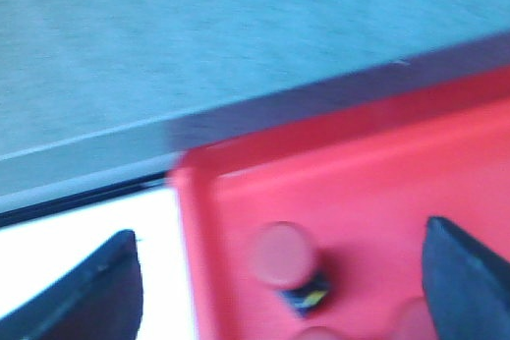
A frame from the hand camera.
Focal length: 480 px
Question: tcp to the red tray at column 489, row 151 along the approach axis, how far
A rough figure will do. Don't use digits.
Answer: two hundred thirty-one millimetres

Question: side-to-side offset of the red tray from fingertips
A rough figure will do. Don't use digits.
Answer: right: one hundred fifty-two millimetres

